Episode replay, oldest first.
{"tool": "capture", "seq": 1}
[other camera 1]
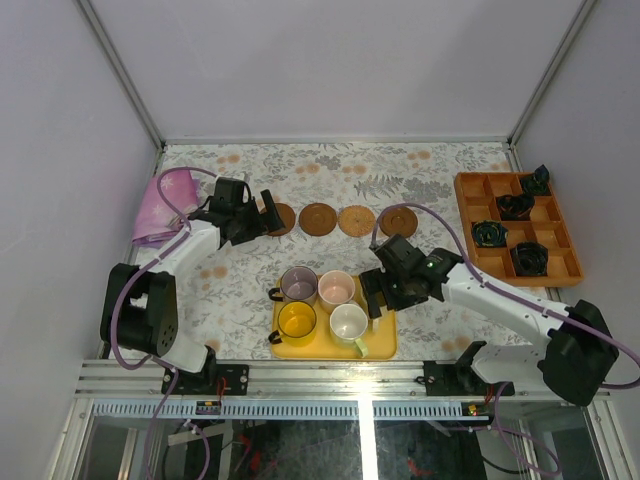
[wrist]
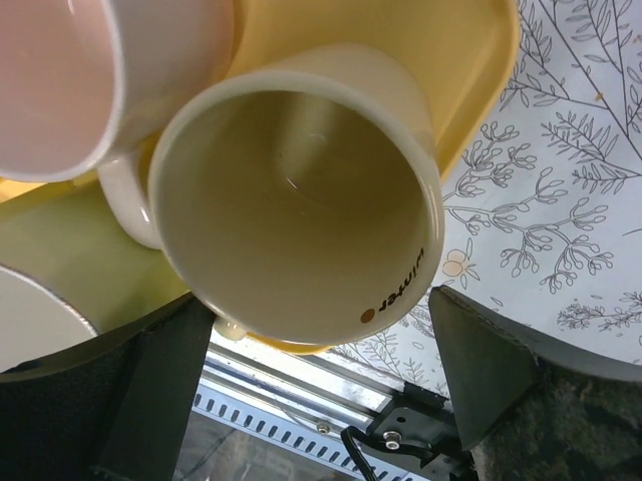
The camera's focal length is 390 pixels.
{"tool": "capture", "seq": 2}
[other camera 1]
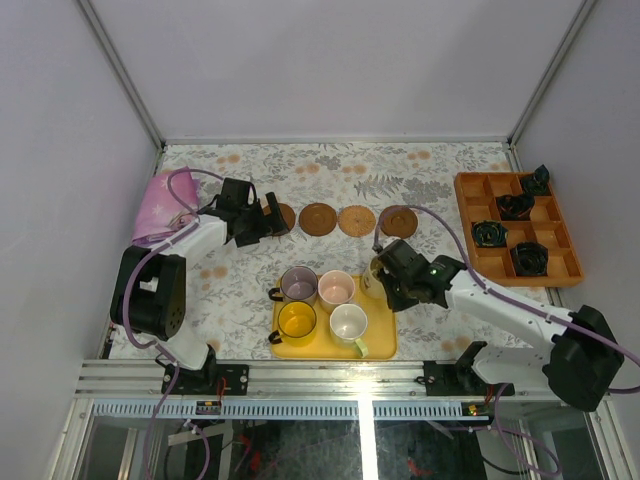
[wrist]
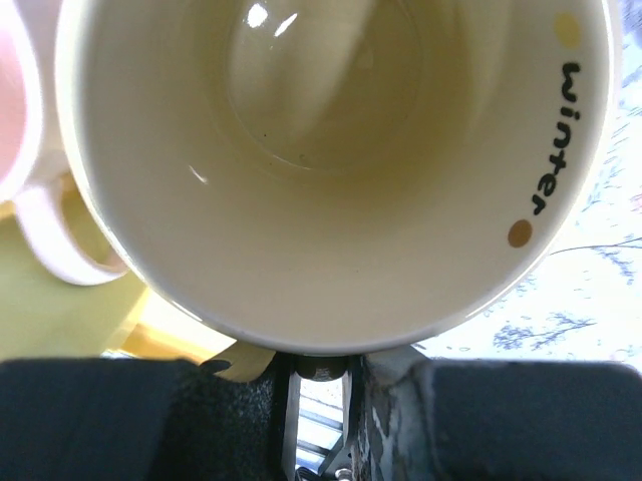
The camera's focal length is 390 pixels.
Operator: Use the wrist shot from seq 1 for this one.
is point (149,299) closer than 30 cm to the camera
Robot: Yes.
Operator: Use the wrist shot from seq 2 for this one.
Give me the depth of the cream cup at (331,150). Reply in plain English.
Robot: I'd say 15.1 cm.
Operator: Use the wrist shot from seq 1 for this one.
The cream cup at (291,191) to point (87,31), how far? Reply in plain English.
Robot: That's roughly 11.2 cm.
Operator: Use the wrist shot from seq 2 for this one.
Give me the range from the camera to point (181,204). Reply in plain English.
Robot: Close to 9.9 cm.
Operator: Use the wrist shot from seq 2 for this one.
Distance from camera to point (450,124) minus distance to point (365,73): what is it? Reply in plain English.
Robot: Just about -2.7 cm.
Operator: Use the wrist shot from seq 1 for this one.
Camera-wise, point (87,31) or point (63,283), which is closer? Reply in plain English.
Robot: Point (63,283) is nearer the lens.
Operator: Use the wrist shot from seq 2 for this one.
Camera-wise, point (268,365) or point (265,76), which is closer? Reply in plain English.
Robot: Should be point (268,365).
